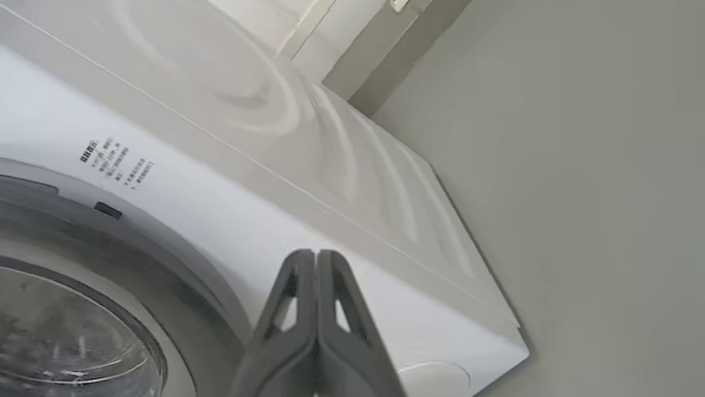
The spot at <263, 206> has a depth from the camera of 39cm.
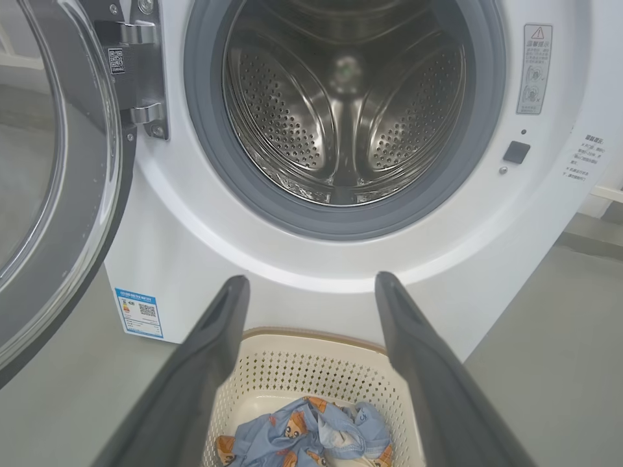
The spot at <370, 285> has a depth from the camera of 45cm.
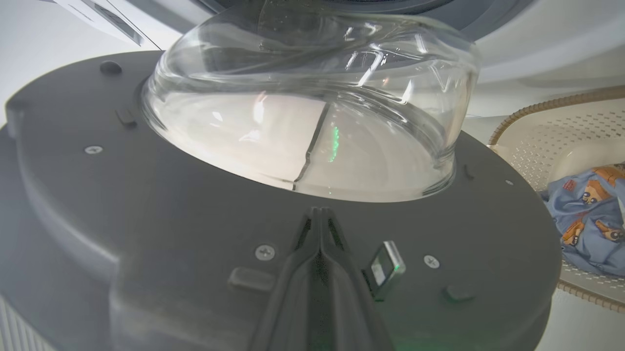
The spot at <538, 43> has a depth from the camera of 21cm.
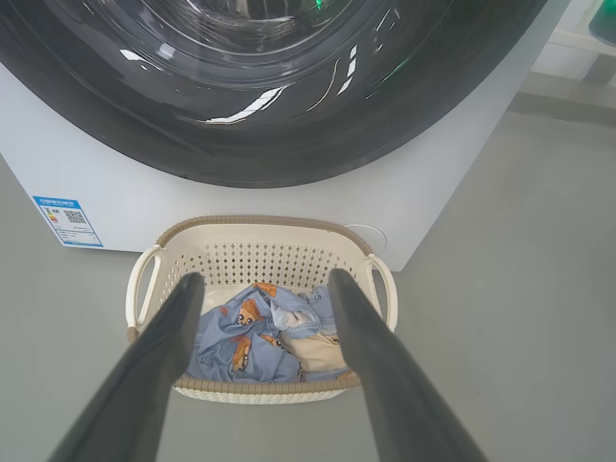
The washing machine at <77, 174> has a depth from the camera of 36cm.
